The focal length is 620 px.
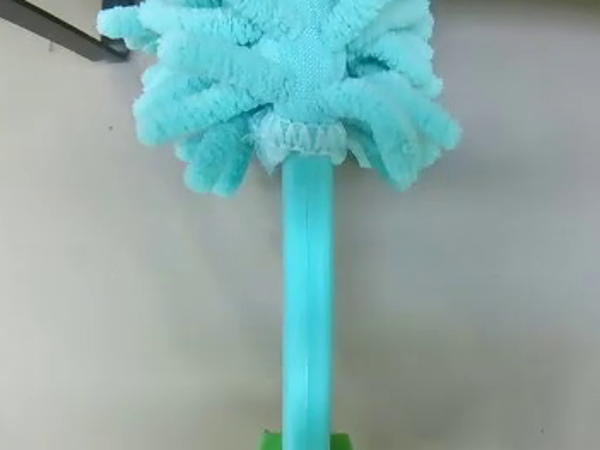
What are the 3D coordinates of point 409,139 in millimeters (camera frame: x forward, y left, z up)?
(113, -20, 16)

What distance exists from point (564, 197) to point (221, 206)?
0.356ft

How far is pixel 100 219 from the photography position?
8.40 inches

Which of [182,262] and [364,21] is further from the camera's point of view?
[182,262]

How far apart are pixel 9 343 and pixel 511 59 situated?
21.0 centimetres

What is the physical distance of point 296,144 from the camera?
4.43 inches

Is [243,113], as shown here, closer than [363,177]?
Yes

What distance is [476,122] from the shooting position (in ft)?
0.597

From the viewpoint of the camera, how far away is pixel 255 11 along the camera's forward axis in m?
0.109

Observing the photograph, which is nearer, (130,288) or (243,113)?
(243,113)

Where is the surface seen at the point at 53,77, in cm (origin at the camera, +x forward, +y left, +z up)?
(21.6, 9.1, 5.7)

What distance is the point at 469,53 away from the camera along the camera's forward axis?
0.181m

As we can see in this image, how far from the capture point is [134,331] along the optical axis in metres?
0.212

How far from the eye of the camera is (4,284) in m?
0.226

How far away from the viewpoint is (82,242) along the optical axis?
0.708 feet

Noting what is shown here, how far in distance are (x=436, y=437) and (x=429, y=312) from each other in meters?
0.041

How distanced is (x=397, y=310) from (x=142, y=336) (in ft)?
0.292

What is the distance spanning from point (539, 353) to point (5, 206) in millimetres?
199

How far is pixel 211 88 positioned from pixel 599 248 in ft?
0.415

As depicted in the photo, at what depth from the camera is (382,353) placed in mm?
191

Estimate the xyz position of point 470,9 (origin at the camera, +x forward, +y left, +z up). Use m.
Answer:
(0.181, -0.053, 0.067)
